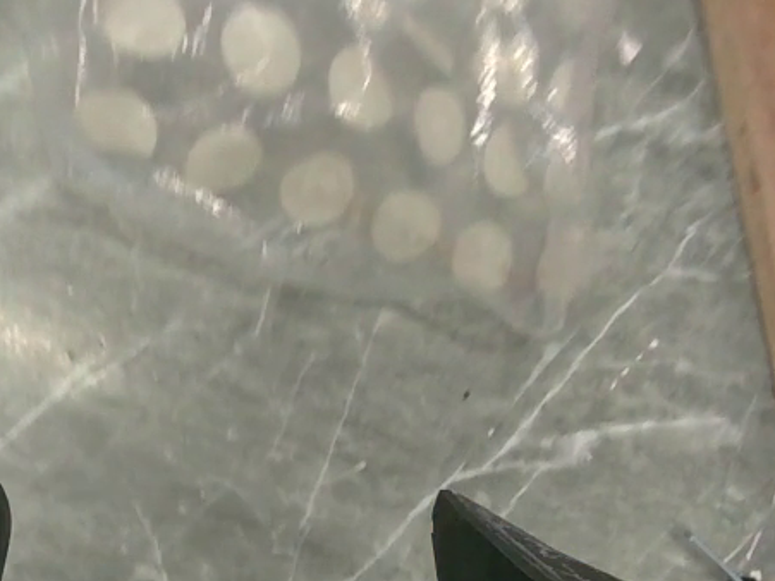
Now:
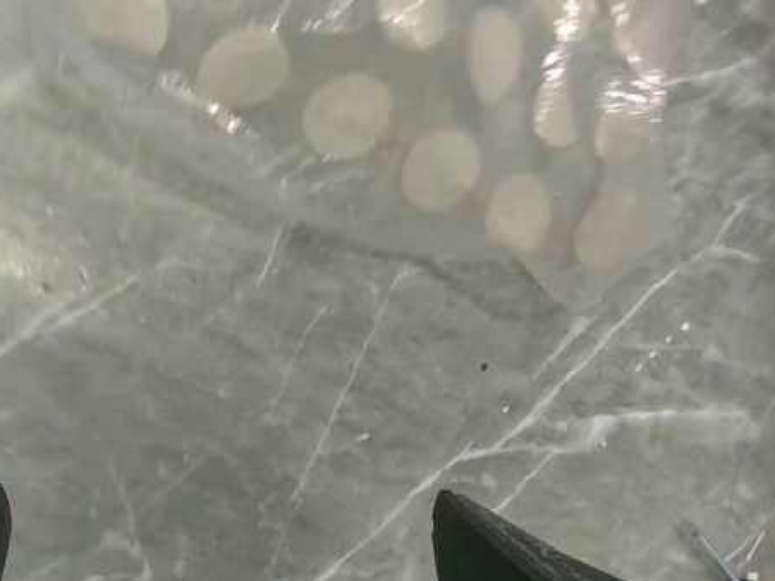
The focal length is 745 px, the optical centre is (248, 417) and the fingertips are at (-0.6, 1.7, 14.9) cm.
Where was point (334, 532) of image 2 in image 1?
[342, 553]
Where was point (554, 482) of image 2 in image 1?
[545, 495]
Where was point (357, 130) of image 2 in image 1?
[328, 199]
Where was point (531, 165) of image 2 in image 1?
[487, 214]
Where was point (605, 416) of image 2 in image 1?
[587, 432]
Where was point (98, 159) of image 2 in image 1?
[109, 244]
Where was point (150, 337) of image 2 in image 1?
[163, 391]
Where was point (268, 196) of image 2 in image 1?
[256, 263]
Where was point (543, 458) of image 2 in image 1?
[532, 474]
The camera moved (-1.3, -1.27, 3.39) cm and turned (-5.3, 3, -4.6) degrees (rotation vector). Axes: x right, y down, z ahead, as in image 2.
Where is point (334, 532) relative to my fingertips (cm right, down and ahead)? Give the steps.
In image 1: (342, 553)
Lens distortion: small
Corrected for the turn = (342, 553) rotated by (5.3, -3, 4.6) degrees = (293, 488)
Shift in y = 488 - 532 = -44 px
Pixels from centre = 488 - 417 = 71 px
Depth = (focal length · move down - pixels from centre · move ahead) / shift = (745 · (-1.27) - 71 · 3.39) / (-44) = (-946.15 - 240.69) / (-44) = -1186.84 / (-44) = 27.0 cm
Right of the camera = (x - centre x) · depth / focal length = (334 - 248) · 27.0 / 745 = 3.1 cm
Down from the camera = (y - centre y) · depth / focal length = (532 - 417) · 27.0 / 745 = 4.2 cm
Offset = (right, down, depth) - fingertips = (3.1, 4.2, 27.0) - (-0.6, 1.7, 14.9) = (3.7, 2.5, 12.1) cm
Between the fingers? no
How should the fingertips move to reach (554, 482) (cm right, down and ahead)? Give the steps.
In image 1: (545, 495)
Lens distortion: small
Corrected for the turn = (545, 495) rotated by (5.3, -3, 4.6) degrees = (495, 446)
Shift in x = 495 - 554 = -59 px
Pixels from centre = 495 - 248 = 247 px
Depth = (focal length · move right - pixels from centre · move ahead) / shift = (745 · (-1.3) - 247 · 3.39) / (-59) = (-968.5 - 837.33) / (-59) = -1805.83 / (-59) = 30.6 cm
Right of the camera = (x - centre x) · depth / focal length = (554 - 248) · 30.6 / 745 = 12.6 cm
Down from the camera = (y - centre y) · depth / focal length = (482 - 417) · 30.6 / 745 = 2.7 cm
Offset = (right, down, depth) - fingertips = (12.6, 2.7, 30.6) - (-0.6, 1.7, 14.9) = (13.2, 1.0, 15.7) cm
Between the fingers? no
